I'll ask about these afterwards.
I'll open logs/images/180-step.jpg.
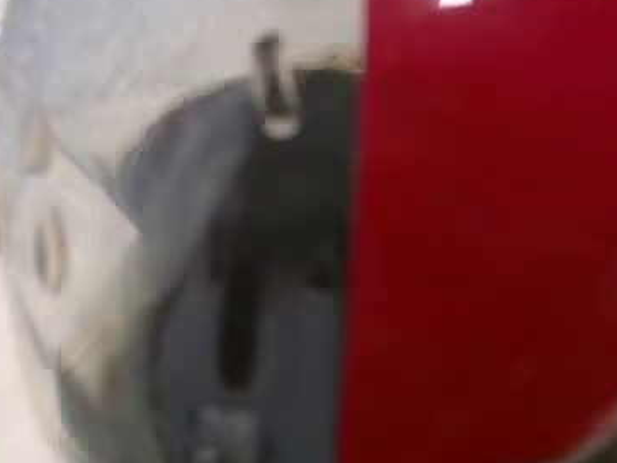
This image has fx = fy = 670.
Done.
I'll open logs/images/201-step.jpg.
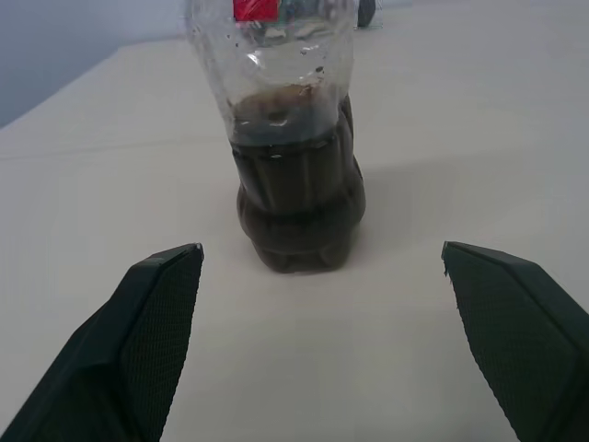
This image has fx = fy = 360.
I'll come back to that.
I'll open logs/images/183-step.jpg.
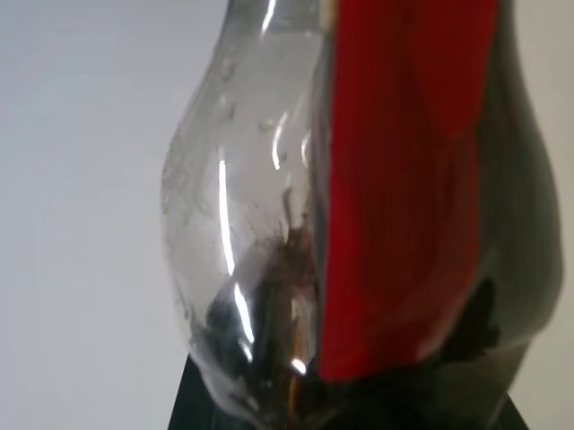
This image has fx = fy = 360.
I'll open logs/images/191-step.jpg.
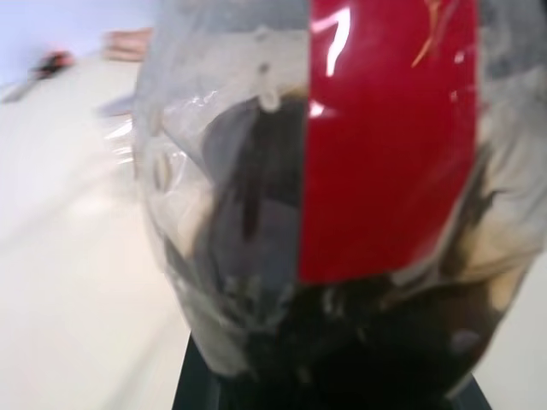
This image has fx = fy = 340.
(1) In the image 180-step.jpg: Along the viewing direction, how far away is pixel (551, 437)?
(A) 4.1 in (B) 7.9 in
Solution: A
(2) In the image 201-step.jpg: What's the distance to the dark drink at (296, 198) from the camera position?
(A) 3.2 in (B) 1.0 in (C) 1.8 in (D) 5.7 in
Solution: D
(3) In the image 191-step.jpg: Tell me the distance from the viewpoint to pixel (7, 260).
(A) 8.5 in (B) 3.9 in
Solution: A
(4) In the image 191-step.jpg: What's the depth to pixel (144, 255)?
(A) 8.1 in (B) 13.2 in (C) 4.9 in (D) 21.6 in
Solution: A
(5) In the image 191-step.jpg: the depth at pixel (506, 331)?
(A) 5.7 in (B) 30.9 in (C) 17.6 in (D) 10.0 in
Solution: A
